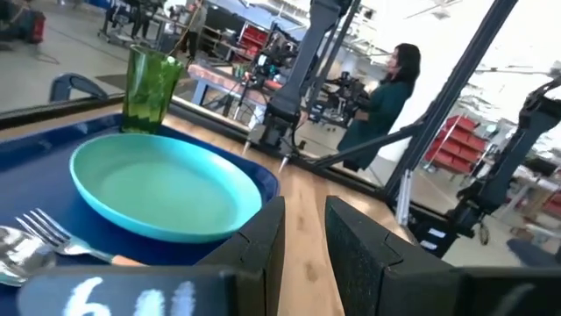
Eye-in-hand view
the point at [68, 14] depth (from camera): 17 feet
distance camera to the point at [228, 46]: 14 feet
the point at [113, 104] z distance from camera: 2 feet
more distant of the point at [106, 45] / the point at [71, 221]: The point at [106, 45]
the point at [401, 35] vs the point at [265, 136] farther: The point at [401, 35]
